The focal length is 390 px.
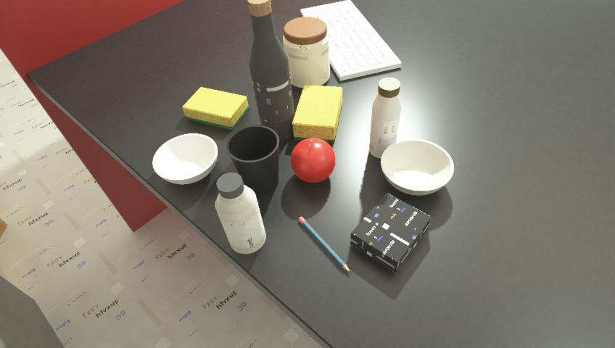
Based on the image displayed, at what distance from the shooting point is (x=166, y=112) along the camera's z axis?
29.15 inches

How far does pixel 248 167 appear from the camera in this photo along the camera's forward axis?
0.533 m

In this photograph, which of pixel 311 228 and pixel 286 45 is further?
pixel 286 45

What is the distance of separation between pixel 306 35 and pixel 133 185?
2.716ft

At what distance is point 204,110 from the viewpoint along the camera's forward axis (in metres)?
0.690

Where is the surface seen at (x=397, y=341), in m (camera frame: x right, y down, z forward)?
(0.102, 0.189, 0.439)

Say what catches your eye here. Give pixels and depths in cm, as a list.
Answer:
- bottle [239,214]: 46.2 cm
- pencil [323,243]: 52.1 cm
- jar [307,51]: 69.5 cm
- bowl [186,159]: 64.8 cm

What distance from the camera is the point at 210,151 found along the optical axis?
63.8cm

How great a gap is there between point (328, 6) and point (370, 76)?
0.934ft

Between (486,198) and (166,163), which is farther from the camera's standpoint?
(166,163)

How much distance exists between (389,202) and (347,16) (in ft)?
1.842

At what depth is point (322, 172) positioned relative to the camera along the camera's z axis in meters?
0.565

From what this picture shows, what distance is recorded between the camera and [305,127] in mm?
642

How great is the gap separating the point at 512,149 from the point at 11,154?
1.879 meters

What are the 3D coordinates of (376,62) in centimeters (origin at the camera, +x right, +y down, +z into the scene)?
(13.9, -22.3, 77.8)

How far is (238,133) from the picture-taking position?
564 millimetres

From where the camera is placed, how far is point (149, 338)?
108.9 cm

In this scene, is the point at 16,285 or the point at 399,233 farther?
the point at 16,285
